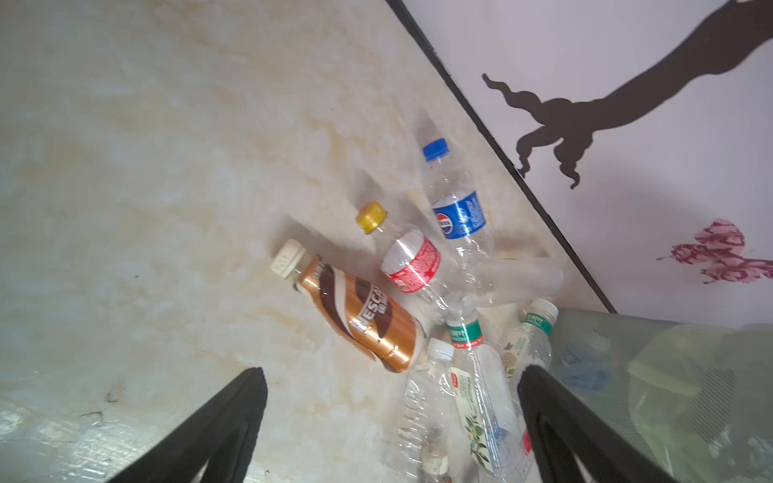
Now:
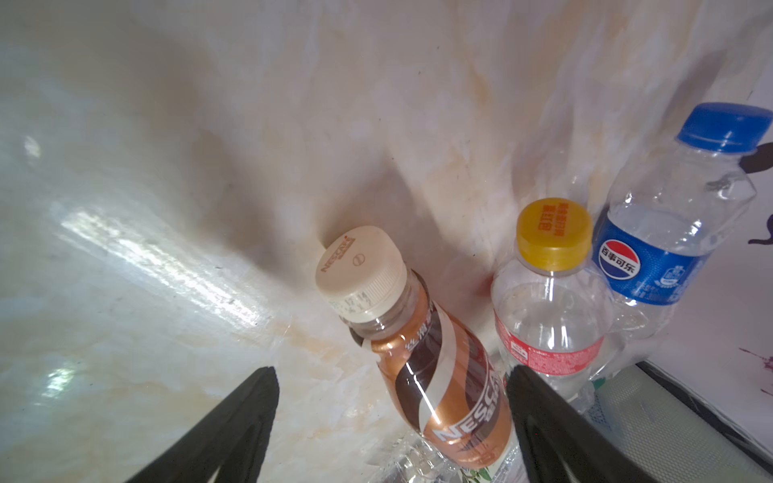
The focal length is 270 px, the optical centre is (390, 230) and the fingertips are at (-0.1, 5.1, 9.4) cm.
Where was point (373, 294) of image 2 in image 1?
[288, 254]
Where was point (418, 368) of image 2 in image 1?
[325, 286]
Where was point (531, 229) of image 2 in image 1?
[361, 217]
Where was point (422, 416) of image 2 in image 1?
[341, 316]
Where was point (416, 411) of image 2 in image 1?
[337, 315]
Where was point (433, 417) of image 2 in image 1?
[346, 315]
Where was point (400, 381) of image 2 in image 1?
[321, 298]
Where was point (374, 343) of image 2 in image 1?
[300, 281]
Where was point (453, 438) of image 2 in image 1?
[365, 325]
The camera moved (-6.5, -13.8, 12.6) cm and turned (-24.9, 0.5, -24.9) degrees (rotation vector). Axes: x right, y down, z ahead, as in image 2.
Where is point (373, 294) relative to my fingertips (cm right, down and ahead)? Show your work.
In image 1: (288, 254)
Lens distortion: small
Corrected for the turn = (288, 254) rotated by (24.9, -0.5, 24.9) degrees = (302, 84)
Shift in y = 84 - 294 = -210 px
Pixels from centre = 84 - 230 = -146 px
Depth = (focal length * move down - pixels from centre * move ahead) / shift = (270 * (-13.8) - (-146) * 12.6) / (-210) = (-3726 - (-1839.6)) / (-210) = -1886.4 / (-210) = 9.0 cm
Right of the camera = (x - centre x) * depth / focal length = (373 - 390) * 9.0 / 270 = -0.6 cm
Down from the camera = (y - centre y) * depth / focal length = (294 - 230) * 9.0 / 270 = 2.1 cm
Offset = (right, down, depth) - fingertips = (-0.6, 2.1, 9.0) - (-0.1, 5.1, 9.4) = (-0.5, -3.0, -0.4) cm
If I closed now, would that point be between the fingertips? no
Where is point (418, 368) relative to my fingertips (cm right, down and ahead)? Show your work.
In image 1: (325, 286)
Lens distortion: small
Corrected for the turn = (325, 286) rotated by (24.9, -0.5, 24.9) degrees = (329, 136)
Shift in y = 136 - 368 = -232 px
Pixels from centre = 136 - 230 = -94 px
Depth = (focal length * move down - pixels from centre * move ahead) / shift = (270 * (-13.8) - (-94) * 12.6) / (-232) = (-3726 - (-1184.4)) / (-232) = -2541.6 / (-232) = 11.0 cm
Right of the camera ~ 1.1 cm
Down from the camera ~ 5.3 cm
Offset = (right, down, depth) - fingertips = (1.1, 5.3, 11.0) - (-0.1, 5.1, 9.4) = (1.2, 0.2, 1.6) cm
If I closed now, would that point be between the fingertips? maybe
